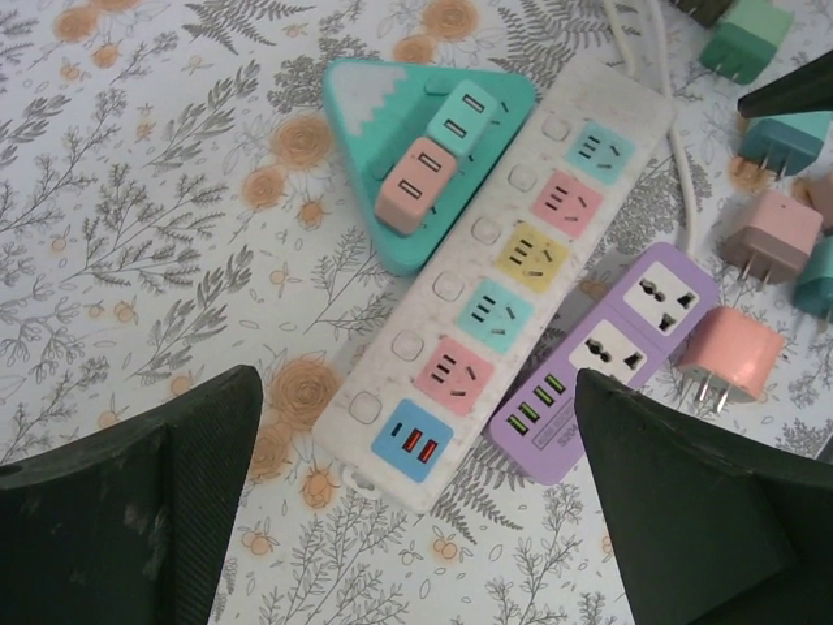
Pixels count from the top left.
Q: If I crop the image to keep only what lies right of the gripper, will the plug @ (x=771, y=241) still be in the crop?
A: yes
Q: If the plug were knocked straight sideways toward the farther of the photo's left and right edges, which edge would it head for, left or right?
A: left
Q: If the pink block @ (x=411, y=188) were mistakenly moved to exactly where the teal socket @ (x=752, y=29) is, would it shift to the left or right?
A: right
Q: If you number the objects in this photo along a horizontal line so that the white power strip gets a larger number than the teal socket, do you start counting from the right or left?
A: right
